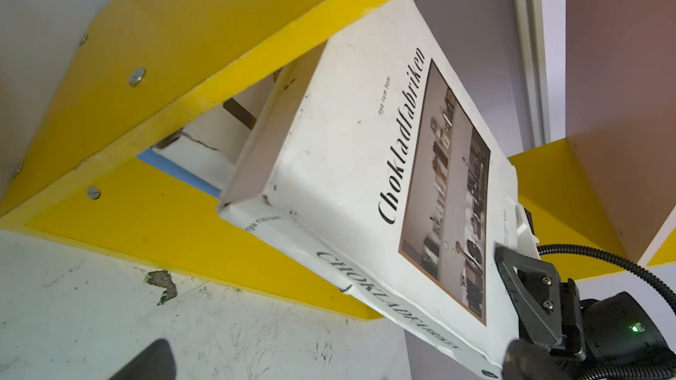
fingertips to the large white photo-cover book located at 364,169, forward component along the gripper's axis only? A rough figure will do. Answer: 0.07 m
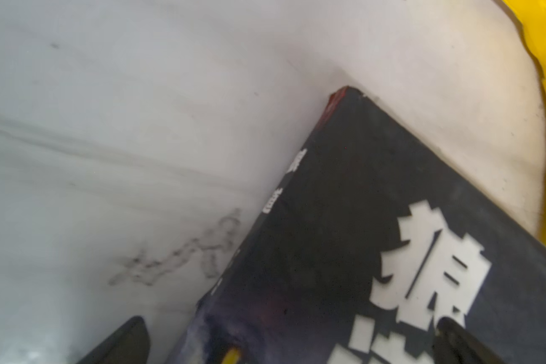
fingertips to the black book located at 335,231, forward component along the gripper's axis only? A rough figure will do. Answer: 0.02 m
